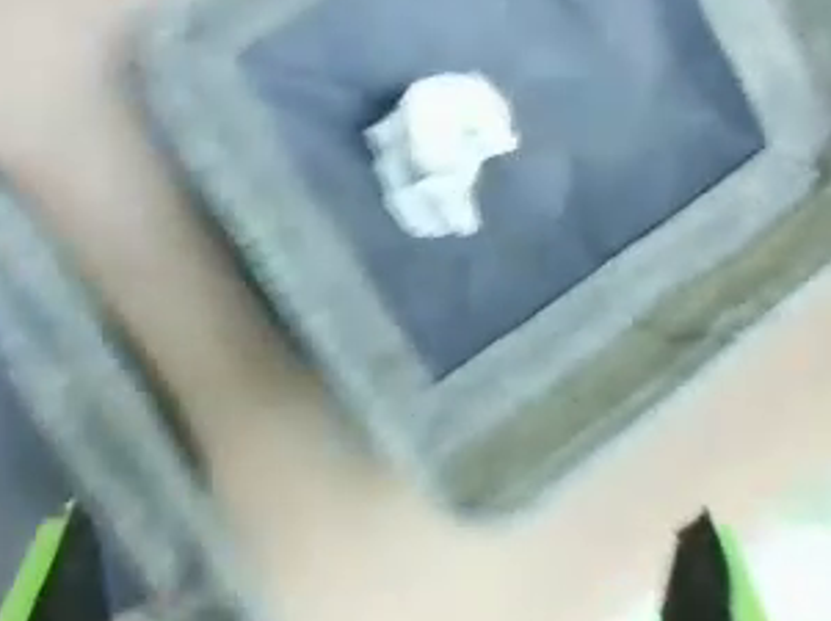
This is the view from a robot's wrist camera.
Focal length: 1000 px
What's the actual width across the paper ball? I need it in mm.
58
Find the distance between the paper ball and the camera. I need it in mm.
353
